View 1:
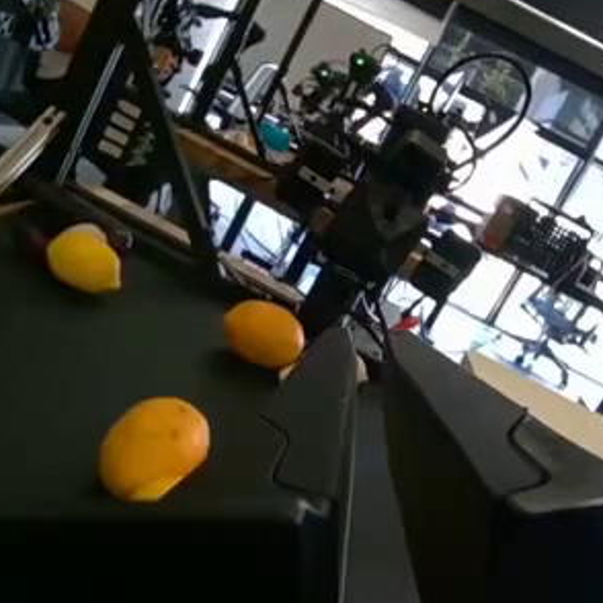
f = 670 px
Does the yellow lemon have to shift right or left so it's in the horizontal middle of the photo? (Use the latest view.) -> right
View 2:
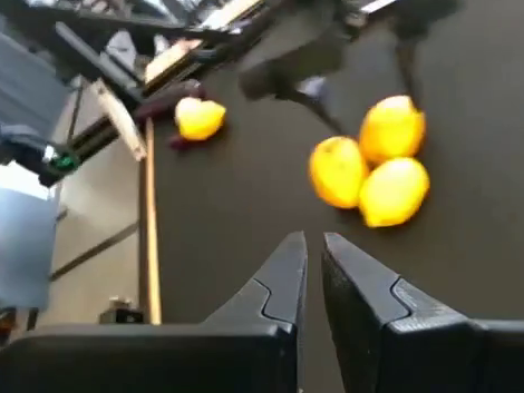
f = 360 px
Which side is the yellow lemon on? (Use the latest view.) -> right
